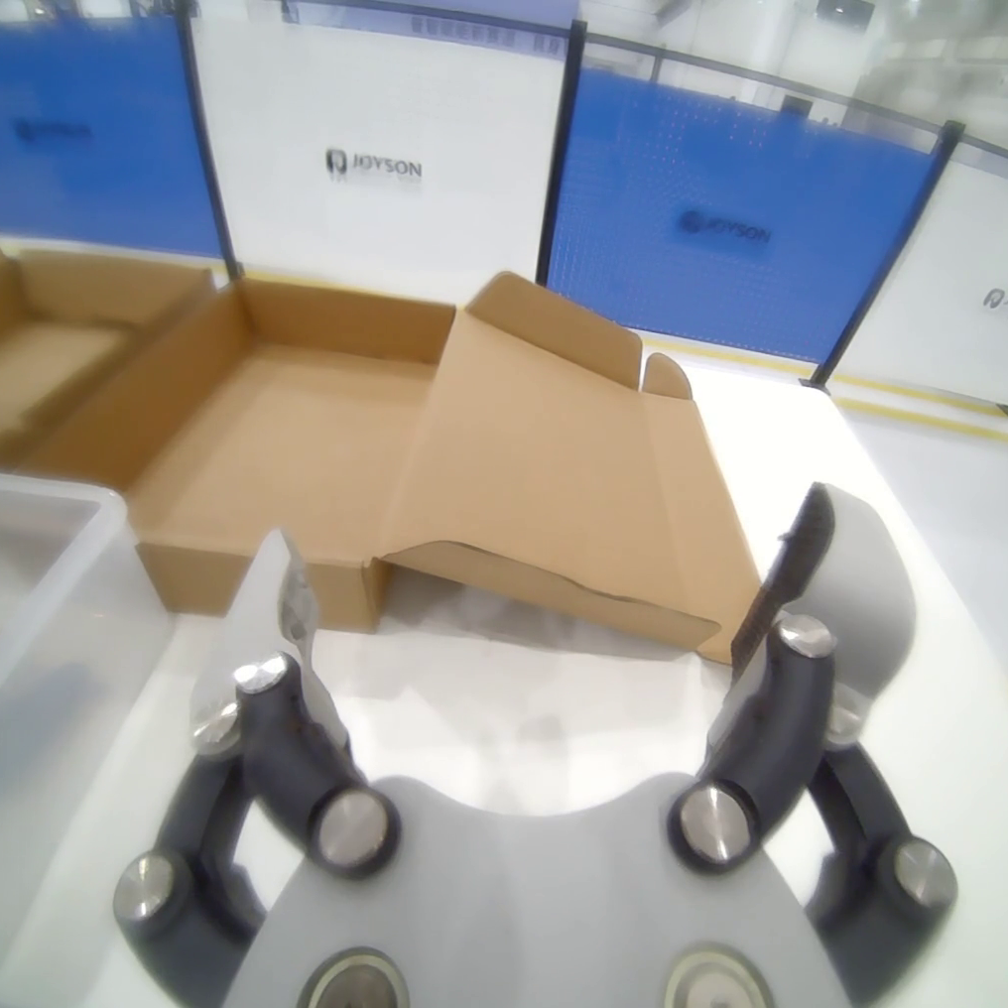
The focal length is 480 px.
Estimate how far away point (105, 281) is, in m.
0.441
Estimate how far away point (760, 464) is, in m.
0.473
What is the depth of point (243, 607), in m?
0.093
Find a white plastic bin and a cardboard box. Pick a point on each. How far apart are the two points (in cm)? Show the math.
White plastic bin: pixel (58, 620), depth: about 17.8 cm
Cardboard box: pixel (494, 445), depth: about 34.2 cm
Offset across the image: about 17.8 cm
Depth offset = 34.2 - 17.8 = 16.4 cm
Distance = sqrt(offset across the image^2 + depth offset^2) = sqrt(17.8^2 + 16.4^2) = 24.2 cm
